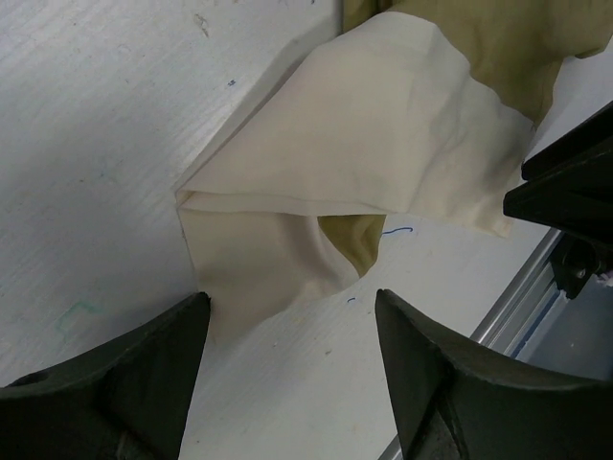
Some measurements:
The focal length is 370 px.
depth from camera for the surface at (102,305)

about 5.1in

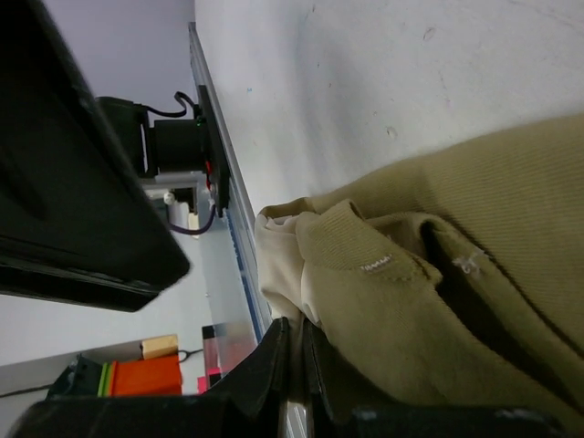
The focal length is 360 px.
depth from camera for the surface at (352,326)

about 3.8in

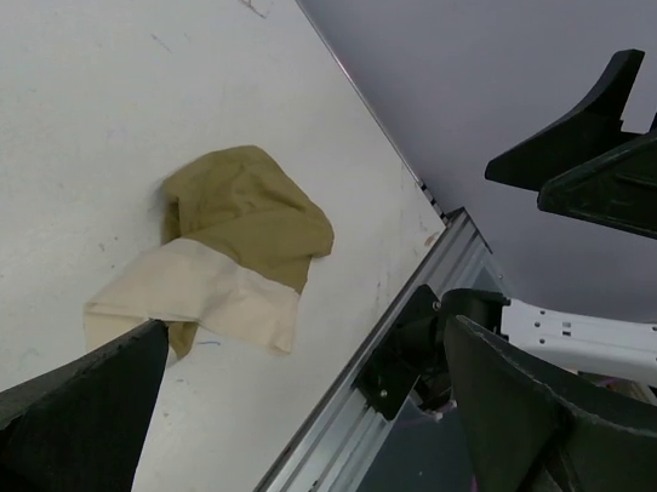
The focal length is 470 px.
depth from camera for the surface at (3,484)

about 2.8in

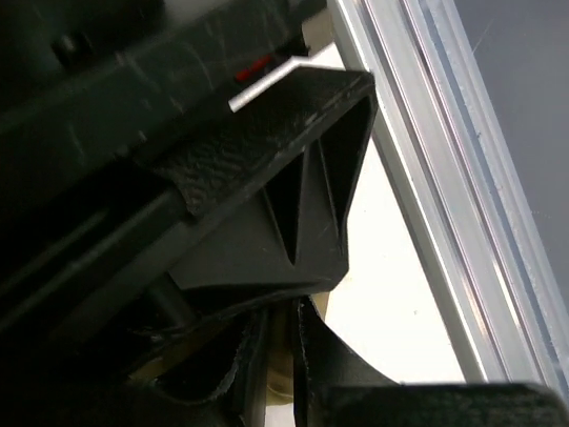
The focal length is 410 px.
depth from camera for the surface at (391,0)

about 8.9in

